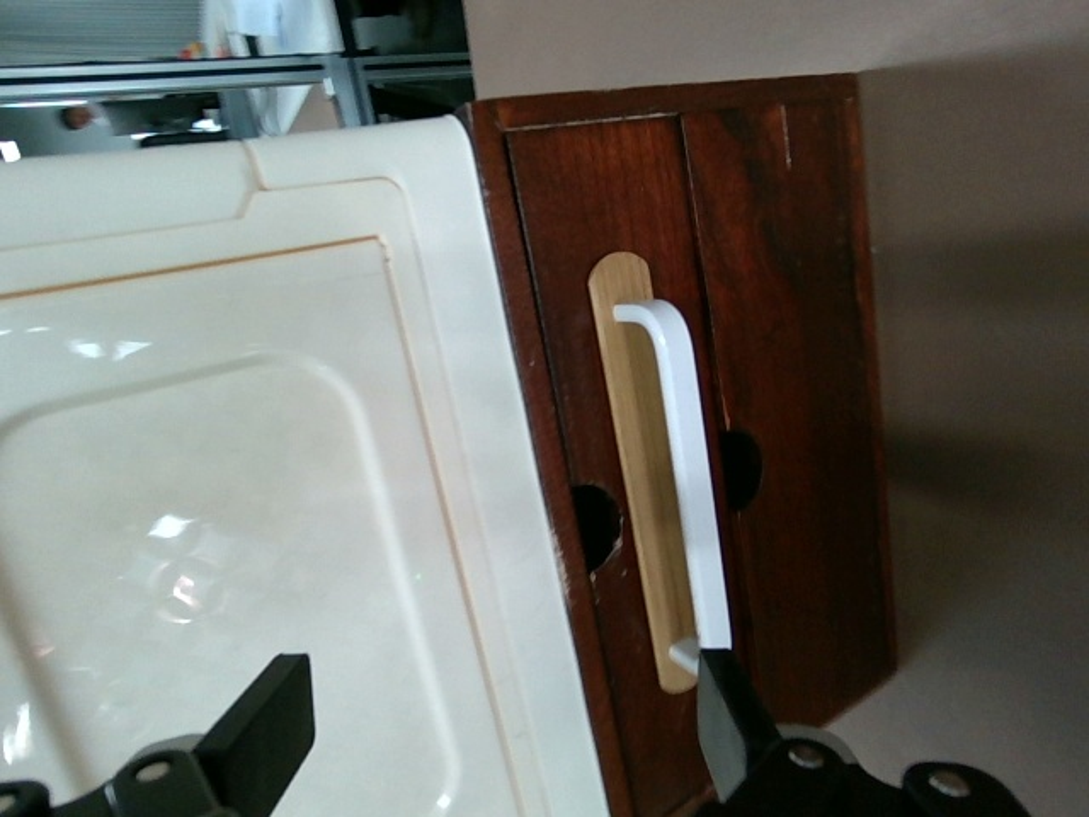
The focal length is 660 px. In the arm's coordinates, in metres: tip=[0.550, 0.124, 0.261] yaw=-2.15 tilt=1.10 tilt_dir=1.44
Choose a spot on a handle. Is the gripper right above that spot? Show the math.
Handle: at (681, 477)
Where the gripper would land: (1071, 369)
Error right in the picture: about -0.057 m
Error up in the picture: about -0.032 m
Picture right, in the arm's axes = (cos(yaw), sin(yaw)) = (cos(-2.15), sin(-2.15)) = (-0.547, -0.837)
Picture up, in the arm's axes = (-sin(yaw), cos(yaw)) = (0.837, -0.547)
Move = error right * picture right + error up * picture up = -0.057 * (-0.547, -0.837) + (-0.032) * (0.837, -0.547) = (0.004, 0.065) m
Goal = tip + move = (0.550, 0.124) + (0.004, 0.065) = (0.554, 0.189) m
Length of the move = sqrt(0.004^2 + 0.065^2) = 0.065 m
Lined up (within 0.02 m)? 0.065 >= 0.02, so no
